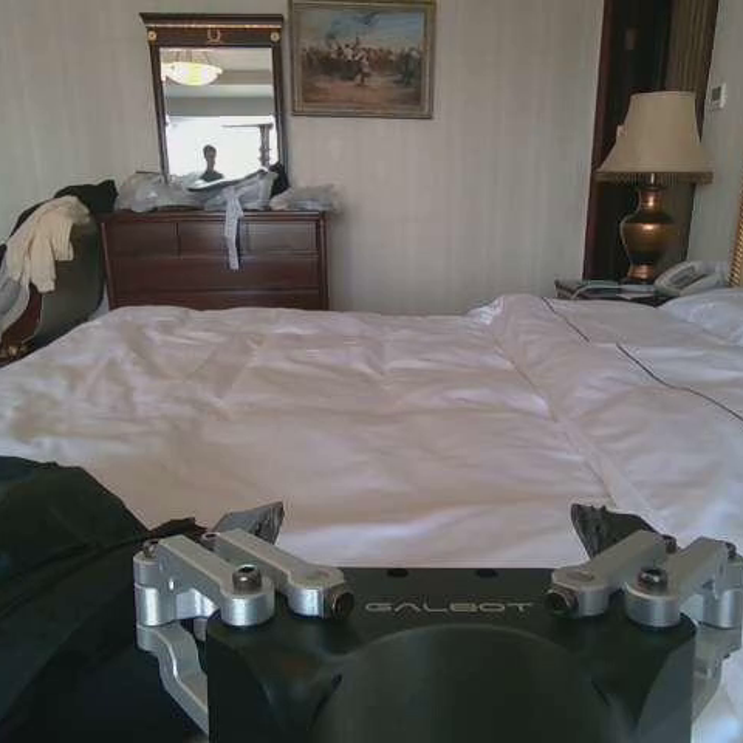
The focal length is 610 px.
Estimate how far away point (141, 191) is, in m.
3.127
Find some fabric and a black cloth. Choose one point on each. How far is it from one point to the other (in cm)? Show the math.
Fabric: pixel (42, 243), depth ≈ 283.0 cm
Black cloth: pixel (22, 545), depth ≈ 35.5 cm
Difference in the image plane ≈ 161.9 cm
Depth difference = 283.0 - 35.5 = 247.5 cm
Straight-line distance = √(difference in the image plane² + depth difference²) = √(161.9² + 247.5²) = 295.7 cm
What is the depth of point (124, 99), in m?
3.395
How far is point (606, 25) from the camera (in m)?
3.379
